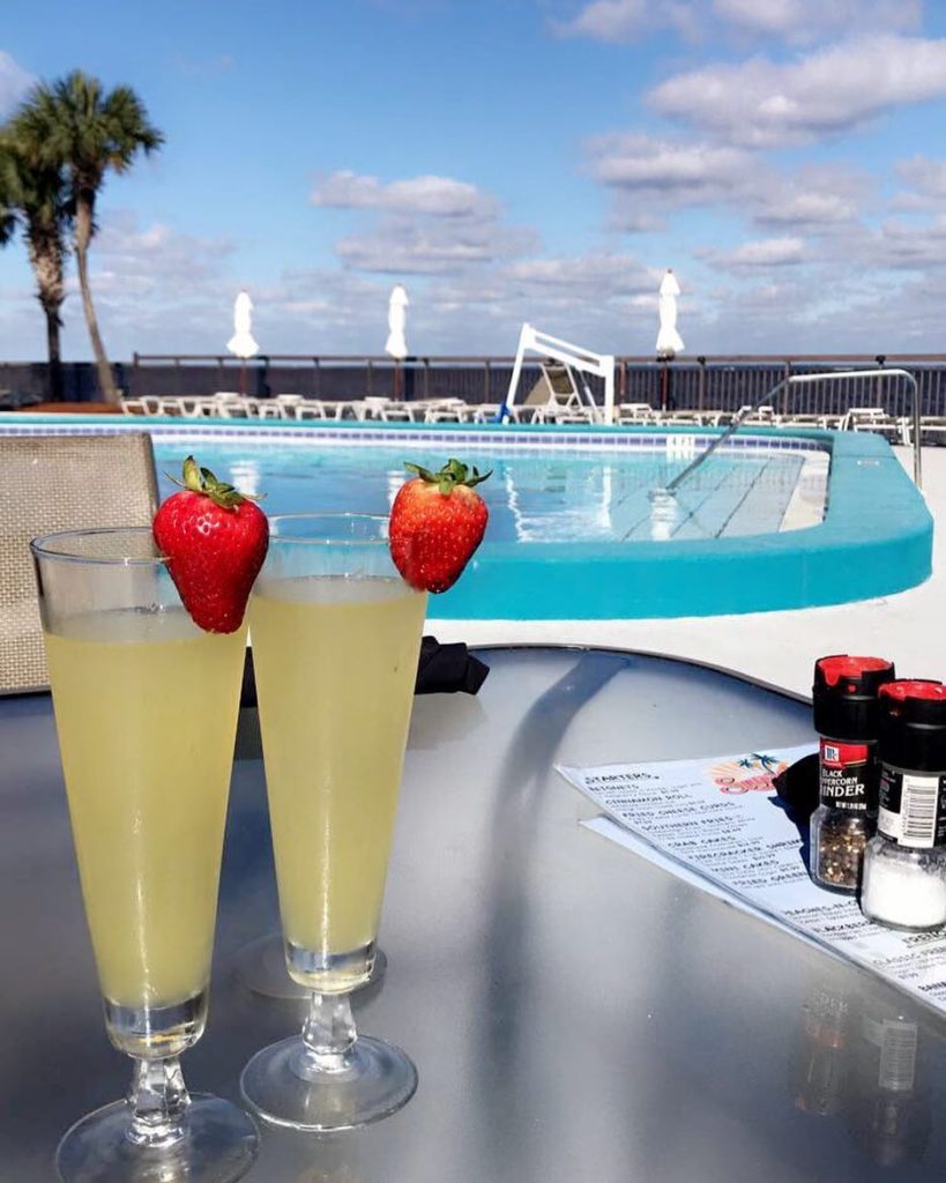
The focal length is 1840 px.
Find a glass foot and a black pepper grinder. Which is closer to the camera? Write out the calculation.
Glass foot: pixel (328, 1090), depth ≈ 60.9 cm
Black pepper grinder: pixel (844, 767), depth ≈ 76.8 cm
Depths: 60.9 < 76.8
Closer: glass foot
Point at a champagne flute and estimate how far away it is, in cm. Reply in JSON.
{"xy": [332, 802], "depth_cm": 61.5}
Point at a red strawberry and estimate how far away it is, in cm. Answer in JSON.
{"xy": [210, 548], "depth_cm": 56.5}
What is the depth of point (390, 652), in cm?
62.0
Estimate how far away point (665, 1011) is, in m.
0.659
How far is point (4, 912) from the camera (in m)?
0.739
